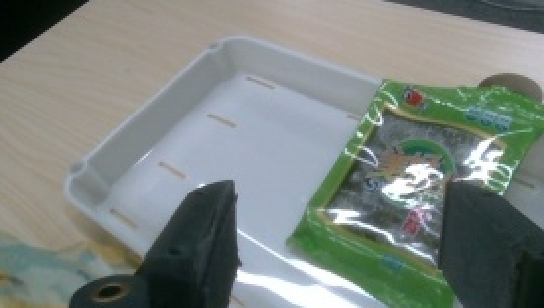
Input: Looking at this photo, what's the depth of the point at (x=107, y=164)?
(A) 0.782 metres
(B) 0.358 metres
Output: (B) 0.358 metres
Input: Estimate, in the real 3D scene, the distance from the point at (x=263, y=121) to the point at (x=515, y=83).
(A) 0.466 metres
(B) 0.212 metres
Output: (B) 0.212 metres
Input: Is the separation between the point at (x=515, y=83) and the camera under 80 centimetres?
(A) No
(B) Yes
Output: (B) Yes
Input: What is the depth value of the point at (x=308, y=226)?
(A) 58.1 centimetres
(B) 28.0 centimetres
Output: (B) 28.0 centimetres
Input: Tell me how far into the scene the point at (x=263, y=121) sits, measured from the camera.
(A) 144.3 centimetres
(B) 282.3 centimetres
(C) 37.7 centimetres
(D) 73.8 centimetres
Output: (C) 37.7 centimetres
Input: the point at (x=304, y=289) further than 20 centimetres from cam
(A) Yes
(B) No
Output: (A) Yes
